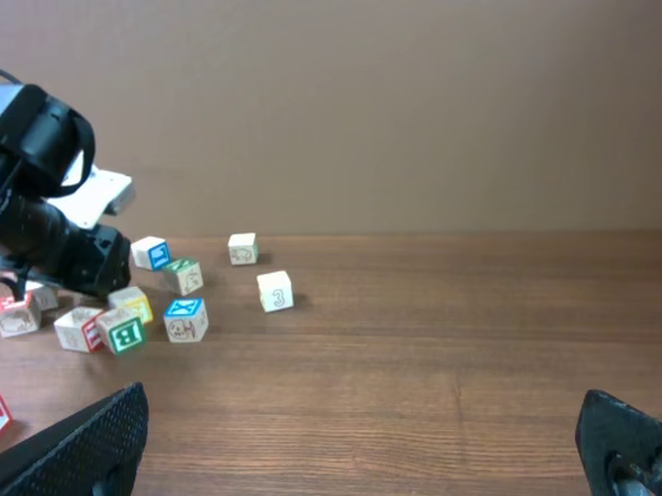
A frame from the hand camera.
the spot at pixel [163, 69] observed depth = 56.9 cm
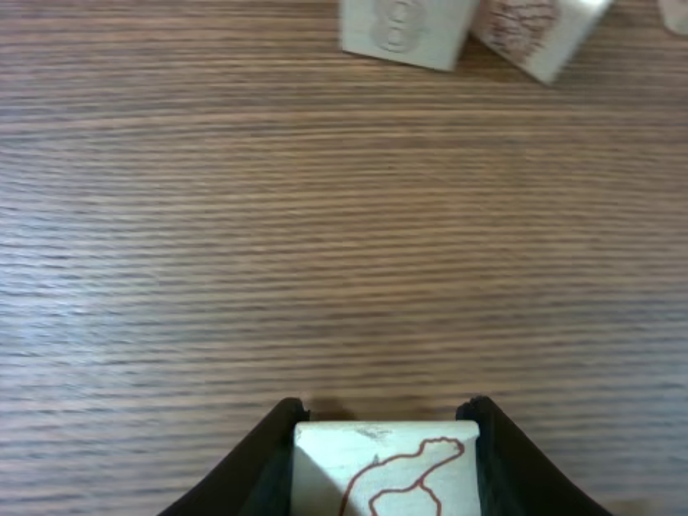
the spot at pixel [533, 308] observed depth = 11.2 cm
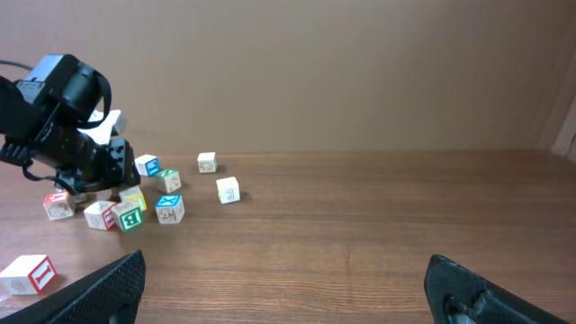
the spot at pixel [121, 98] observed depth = 59.9 cm
